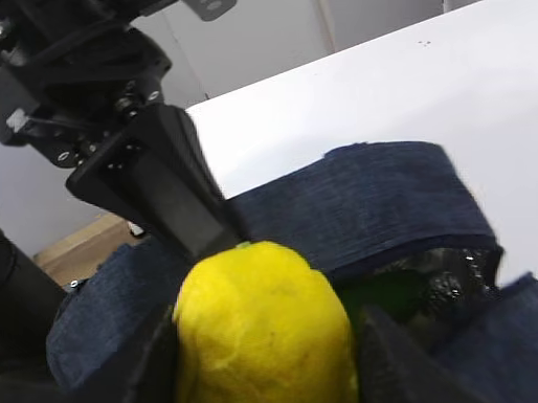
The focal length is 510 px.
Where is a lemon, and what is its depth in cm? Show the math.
Location: (268, 373)
Edge pixels: (176, 385), (355, 367)
Size in the image = √((355 − 176)² + (385 − 367)²) = 180 px
Actual size ≈ 3.8 cm
Depth = focal length × actual size ÷ size in the image = 510 × 3.8 ÷ 180 = 10.8 cm
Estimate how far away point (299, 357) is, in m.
0.104
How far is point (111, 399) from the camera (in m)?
0.079
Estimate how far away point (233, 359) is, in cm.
10.2
